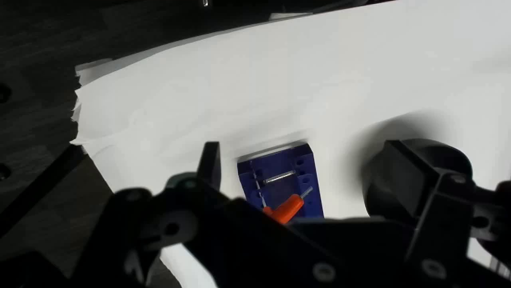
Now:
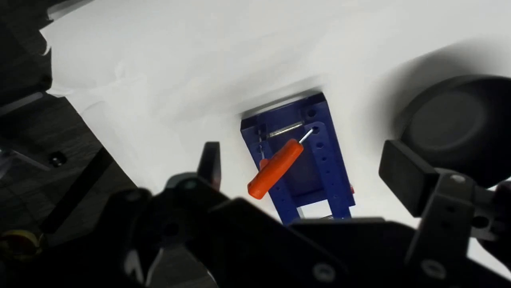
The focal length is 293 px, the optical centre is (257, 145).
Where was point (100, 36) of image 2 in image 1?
[123, 91]
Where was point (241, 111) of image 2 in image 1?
[237, 156]
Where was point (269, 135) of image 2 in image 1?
[265, 181]
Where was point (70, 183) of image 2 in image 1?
[12, 198]
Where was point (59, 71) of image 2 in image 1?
[85, 123]
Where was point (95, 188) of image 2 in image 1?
[42, 203]
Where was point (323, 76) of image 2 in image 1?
[309, 131]
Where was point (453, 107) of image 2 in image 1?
hidden
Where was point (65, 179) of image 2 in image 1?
[7, 193]
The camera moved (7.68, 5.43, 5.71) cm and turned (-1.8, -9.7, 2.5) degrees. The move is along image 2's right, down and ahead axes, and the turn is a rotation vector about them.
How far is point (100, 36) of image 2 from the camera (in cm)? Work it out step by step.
Match in image 1: (123, 91)
Lens distortion: small
Corrected for the turn = (123, 91) rotated by (1.8, 9.7, -2.5) degrees = (176, 89)
Disparity in x = 176 - 100 = 76 px
Pixels from centre = 176 - 257 = -81 px
Depth = (focal length * move right - pixels from centre * move ahead) / disparity = (293 * 7.68 - (-81) * 5.71) / 76 = (2250.24 - (-462.51)) / 76 = 2712.75 / 76 = 35.7 cm
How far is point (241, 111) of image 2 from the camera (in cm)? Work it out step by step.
Match in image 1: (237, 156)
Lens distortion: small
Corrected for the turn = (237, 156) rotated by (1.8, 9.7, -2.5) degrees = (287, 147)
Disparity in x = 287 - 241 = 46 px
Pixels from centre = 287 - 257 = 30 px
Depth = (focal length * move right - pixels from centre * move ahead) / disparity = (293 * 7.68 - 30 * 5.71) / 46 = (2250.24 - 171.3) / 46 = 2078.94 / 46 = 45.2 cm
